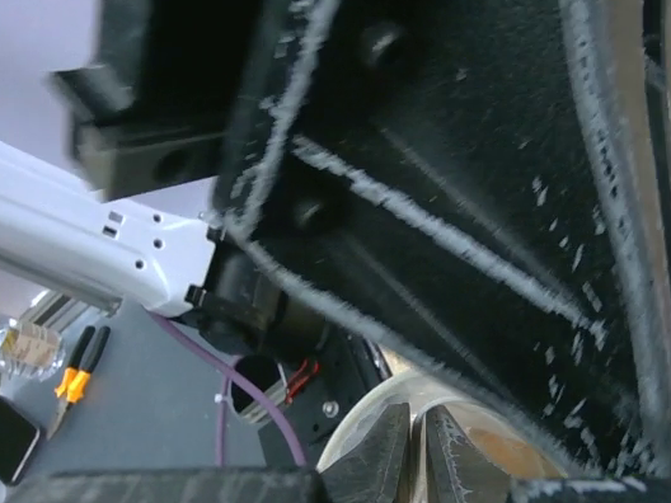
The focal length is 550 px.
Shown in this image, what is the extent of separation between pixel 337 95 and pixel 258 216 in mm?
23

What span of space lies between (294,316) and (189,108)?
15.83 inches

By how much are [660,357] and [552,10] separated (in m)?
0.046

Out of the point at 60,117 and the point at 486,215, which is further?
the point at 60,117

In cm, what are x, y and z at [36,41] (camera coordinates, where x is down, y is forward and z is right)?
(-20.0, 58.4, -28.1)

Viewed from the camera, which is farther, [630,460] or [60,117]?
[60,117]

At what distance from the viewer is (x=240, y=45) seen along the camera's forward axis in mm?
79

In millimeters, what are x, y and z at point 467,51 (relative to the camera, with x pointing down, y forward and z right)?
(-25, 68, 17)

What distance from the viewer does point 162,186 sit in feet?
0.285

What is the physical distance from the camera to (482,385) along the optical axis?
0.085m

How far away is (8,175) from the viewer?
35.2 cm

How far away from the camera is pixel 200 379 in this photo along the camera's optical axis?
0.604m

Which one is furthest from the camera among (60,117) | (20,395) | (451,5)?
(20,395)

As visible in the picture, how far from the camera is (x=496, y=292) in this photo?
0.079 metres

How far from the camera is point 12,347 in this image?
75.4 cm

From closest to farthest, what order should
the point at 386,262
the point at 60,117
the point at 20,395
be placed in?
the point at 386,262
the point at 60,117
the point at 20,395

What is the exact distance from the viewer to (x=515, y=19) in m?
0.063

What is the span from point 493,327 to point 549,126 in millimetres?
32

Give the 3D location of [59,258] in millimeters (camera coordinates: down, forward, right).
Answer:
(5, 373, -169)

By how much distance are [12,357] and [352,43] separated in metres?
0.812

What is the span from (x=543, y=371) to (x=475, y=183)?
0.030 meters

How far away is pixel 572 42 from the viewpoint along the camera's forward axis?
5.9cm
